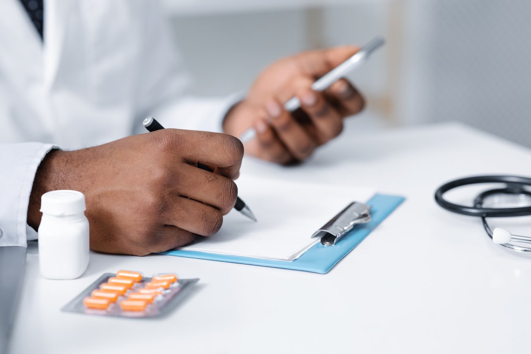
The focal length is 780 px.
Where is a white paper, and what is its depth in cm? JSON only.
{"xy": [279, 219], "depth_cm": 74.8}
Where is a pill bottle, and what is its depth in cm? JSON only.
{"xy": [64, 236], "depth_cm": 60.5}
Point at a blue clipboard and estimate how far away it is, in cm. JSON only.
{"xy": [318, 251], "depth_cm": 67.3}
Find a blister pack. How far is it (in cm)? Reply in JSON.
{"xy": [131, 295], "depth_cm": 58.0}
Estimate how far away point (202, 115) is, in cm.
109.8
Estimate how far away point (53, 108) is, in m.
0.96
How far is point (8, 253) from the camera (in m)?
0.66
